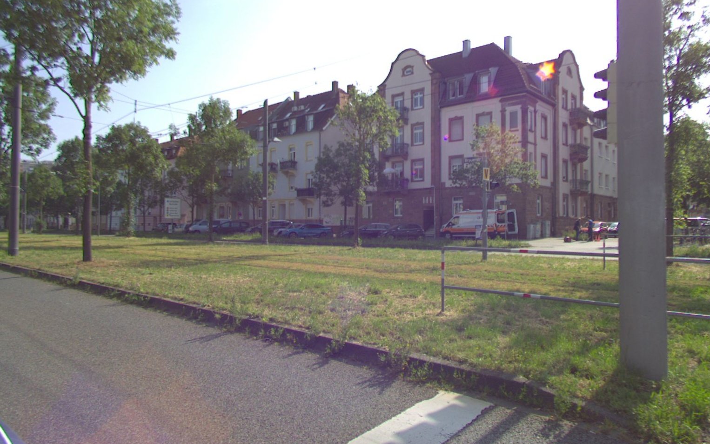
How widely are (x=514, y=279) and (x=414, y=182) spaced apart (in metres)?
34.8

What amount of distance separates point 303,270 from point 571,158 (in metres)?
39.8

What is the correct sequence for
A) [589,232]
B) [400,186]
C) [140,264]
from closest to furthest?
[140,264]
[589,232]
[400,186]

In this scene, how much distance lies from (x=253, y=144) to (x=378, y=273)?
21.5 m

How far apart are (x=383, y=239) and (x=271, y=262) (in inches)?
713

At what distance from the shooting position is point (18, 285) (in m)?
10.9

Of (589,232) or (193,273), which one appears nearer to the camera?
(193,273)

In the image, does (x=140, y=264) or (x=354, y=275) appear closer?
(x=354, y=275)

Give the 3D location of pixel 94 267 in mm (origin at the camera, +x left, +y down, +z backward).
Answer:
(6829, 1163, -12498)

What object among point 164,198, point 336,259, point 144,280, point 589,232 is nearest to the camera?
point 144,280

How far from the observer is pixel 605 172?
52918 mm

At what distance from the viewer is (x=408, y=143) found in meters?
44.9

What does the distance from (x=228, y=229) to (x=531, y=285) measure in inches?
1721

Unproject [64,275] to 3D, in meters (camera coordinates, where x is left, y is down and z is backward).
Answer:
(6.88, 1.23, -11.35)

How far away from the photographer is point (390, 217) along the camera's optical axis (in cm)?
4661

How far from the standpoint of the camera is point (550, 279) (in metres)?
10.1

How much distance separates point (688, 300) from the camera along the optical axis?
719cm

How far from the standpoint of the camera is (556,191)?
41.4 metres

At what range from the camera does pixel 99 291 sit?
9.71m

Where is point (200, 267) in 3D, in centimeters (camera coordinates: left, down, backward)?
(435, 124, -1338)

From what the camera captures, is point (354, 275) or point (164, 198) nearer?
point (354, 275)

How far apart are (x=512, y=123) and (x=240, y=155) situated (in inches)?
884

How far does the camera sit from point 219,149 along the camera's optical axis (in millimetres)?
28657
